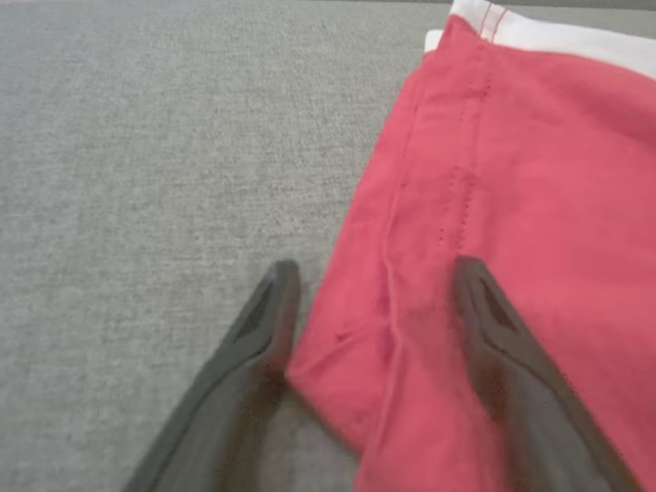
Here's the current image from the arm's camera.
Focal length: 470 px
the surface at (75, 381) z distance from camera (mm)	92
the surface at (166, 100) vs the surface at (628, 226) closest	surface at (628, 226)
distance from camera to the surface at (411, 242) (mm)	107
measured depth of the surface at (571, 407) (mm)	66
the surface at (411, 242) to the surface at (60, 194) straight line (mm)	86
estimated depth of the surface at (60, 194) (mm)	119
